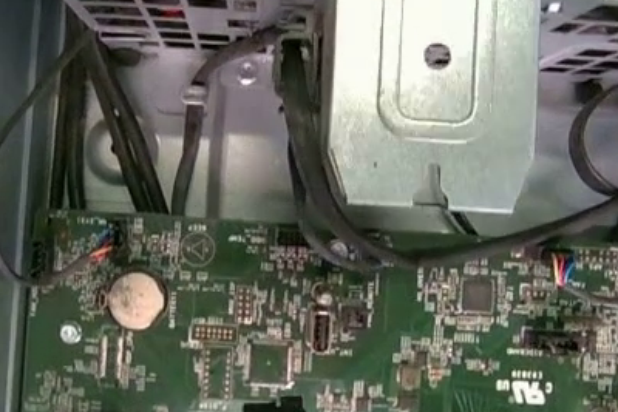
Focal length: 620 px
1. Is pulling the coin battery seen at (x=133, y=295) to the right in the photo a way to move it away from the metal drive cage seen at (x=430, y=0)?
no
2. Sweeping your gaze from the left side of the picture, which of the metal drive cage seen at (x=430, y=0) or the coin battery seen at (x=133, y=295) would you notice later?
the metal drive cage
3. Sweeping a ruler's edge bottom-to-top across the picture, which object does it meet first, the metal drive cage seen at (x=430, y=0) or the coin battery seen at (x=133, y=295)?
the coin battery
